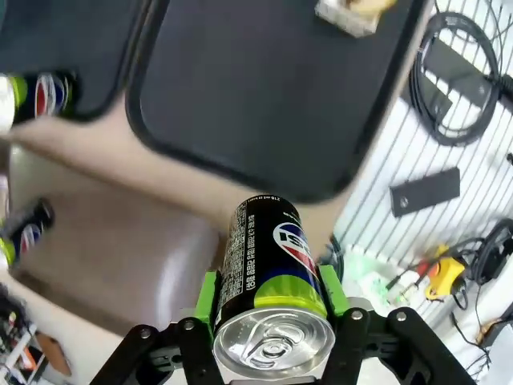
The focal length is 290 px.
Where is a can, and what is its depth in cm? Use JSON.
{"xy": [275, 334], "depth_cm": 10.1}
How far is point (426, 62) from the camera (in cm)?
37.9
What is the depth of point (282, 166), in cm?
31.8
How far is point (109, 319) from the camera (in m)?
0.43
